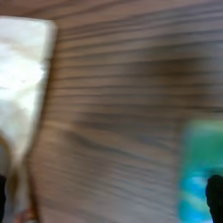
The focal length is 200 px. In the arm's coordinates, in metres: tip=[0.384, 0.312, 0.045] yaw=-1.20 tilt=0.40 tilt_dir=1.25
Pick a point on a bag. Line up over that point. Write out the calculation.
Bag: pixel (7, 87)
Going straight down, the gripper lands at: (133, 147)
Error right in the image ≈ -0.079 m
Error up in the image ≈ 0.043 m
Image right, in the arm's axes = (cos(yaw), sin(yaw)) = (cos(-1.20), sin(-1.20)) = (0.362, -0.932)
Image up, in the arm's axes = (-sin(yaw), cos(yaw)) = (0.932, 0.362)
Move = error right · image right + error up · image up = -0.079 · (0.362, -0.932) + 0.043 · (0.932, 0.362) = (0.011, 0.089) m
Target = tip + move = (0.384, 0.312) + (0.011, 0.089) = (0.395, 0.401) m
Length of the move = √(0.011² + 0.089²) = 0.090 m
Lined up to begin with (within 0.02 m)? 0.090 ≥ 0.02, so no
